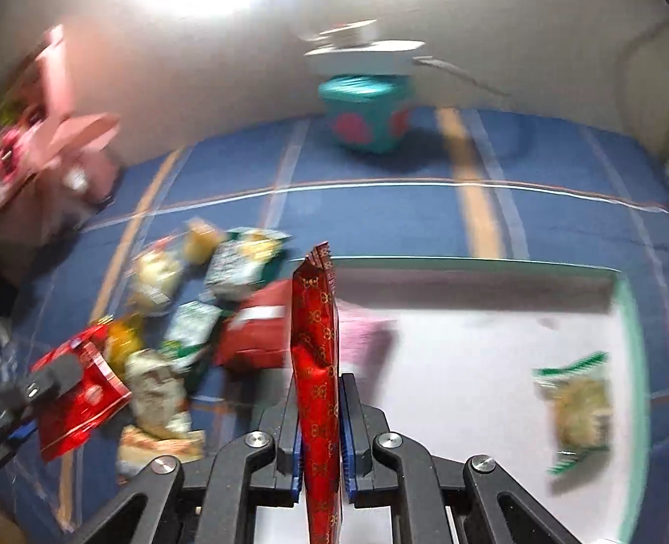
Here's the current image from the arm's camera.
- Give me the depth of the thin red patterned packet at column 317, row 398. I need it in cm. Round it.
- It's roughly 8 centimeters from the lens.
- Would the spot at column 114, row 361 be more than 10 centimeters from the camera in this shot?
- Yep.
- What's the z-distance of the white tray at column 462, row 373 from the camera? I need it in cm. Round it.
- I'd say 20 centimeters.
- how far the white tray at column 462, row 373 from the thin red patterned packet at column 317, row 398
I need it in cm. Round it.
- My estimate is 16 centimeters.
